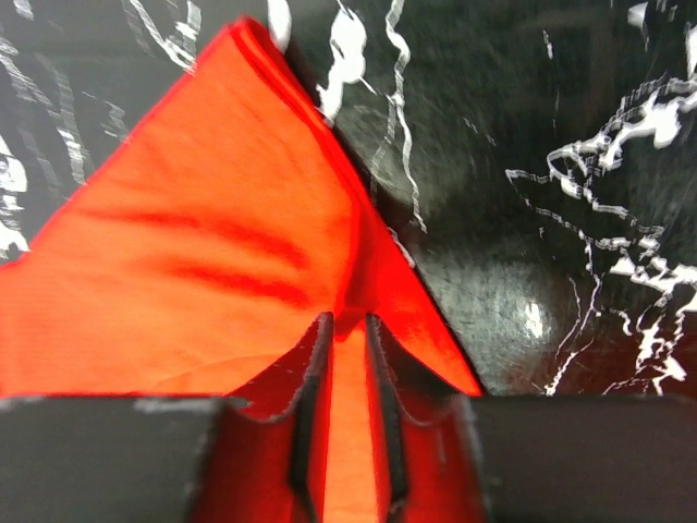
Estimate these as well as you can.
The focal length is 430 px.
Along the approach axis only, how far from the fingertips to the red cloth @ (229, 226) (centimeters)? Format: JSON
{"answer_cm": 5.4}

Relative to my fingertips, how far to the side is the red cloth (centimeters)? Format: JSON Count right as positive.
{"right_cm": -5.3}

